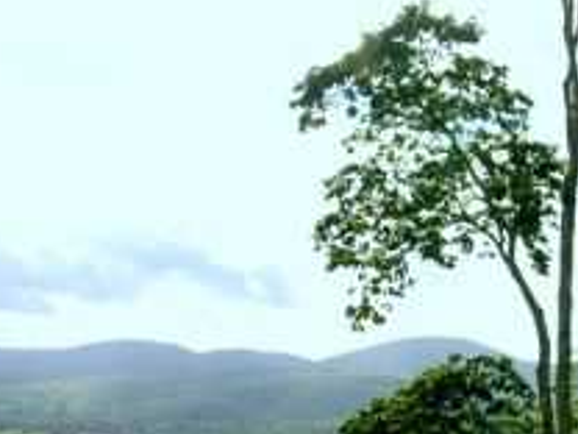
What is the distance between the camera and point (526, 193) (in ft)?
69.1

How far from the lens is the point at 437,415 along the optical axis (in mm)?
19964

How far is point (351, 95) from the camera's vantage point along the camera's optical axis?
22.3 metres

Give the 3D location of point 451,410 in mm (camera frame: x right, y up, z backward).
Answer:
(3006, -3593, -20135)

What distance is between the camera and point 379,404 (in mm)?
20572

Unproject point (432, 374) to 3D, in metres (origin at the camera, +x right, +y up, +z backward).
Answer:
(2.67, -2.94, -20.34)

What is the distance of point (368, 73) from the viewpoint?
21.9 m

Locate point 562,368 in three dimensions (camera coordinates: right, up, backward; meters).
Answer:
(5.21, -2.90, -20.44)

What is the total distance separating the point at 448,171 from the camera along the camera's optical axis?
21610 millimetres

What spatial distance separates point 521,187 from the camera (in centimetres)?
2110

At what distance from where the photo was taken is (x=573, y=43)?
21.9 metres

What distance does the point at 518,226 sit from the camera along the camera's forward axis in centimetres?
2139
